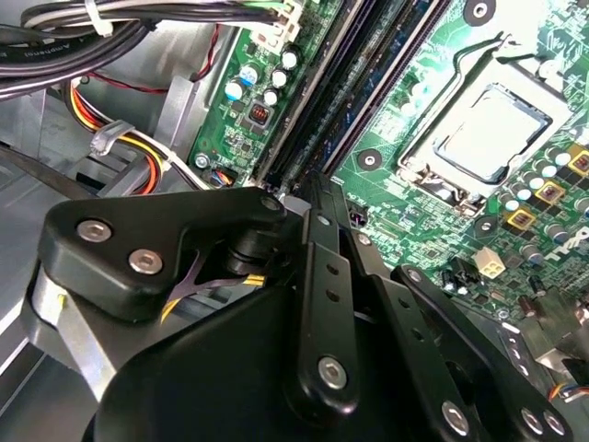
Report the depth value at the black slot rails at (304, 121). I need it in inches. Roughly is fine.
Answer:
7
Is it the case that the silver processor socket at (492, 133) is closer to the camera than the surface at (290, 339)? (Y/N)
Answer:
N.
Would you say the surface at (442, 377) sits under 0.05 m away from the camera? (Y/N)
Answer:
N.
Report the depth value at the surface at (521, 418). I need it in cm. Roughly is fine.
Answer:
8
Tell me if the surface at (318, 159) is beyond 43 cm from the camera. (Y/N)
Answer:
N.
